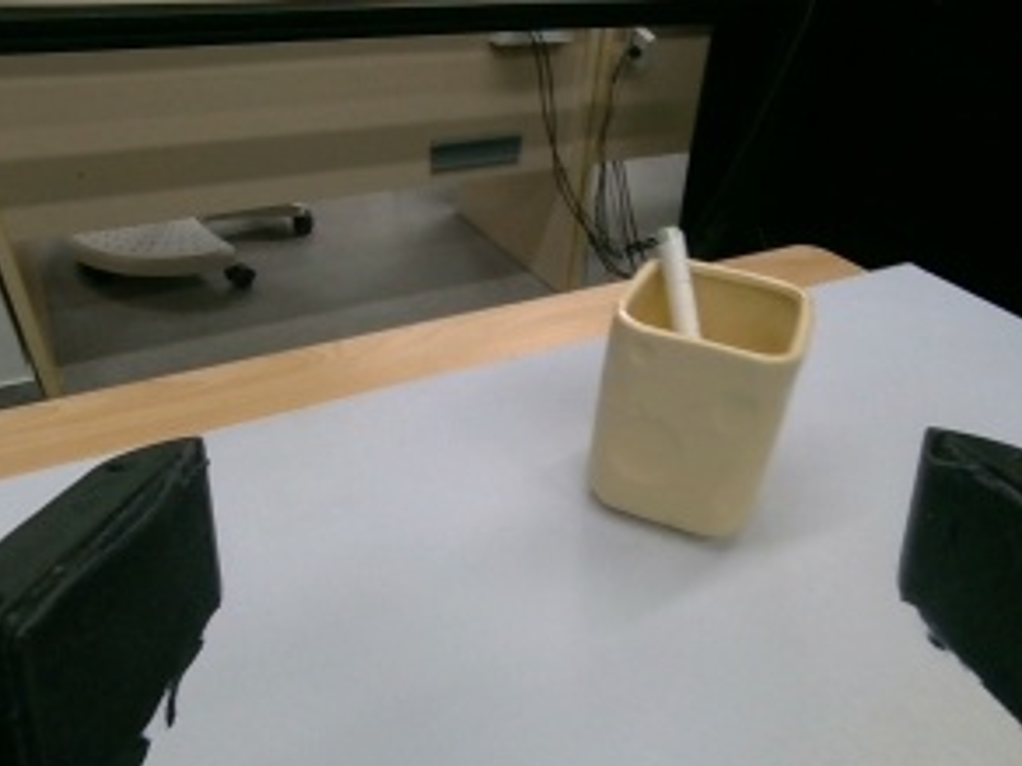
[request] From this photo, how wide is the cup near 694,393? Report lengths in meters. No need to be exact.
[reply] 0.08 m.
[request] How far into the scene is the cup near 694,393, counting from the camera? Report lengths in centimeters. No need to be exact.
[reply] 33 cm.
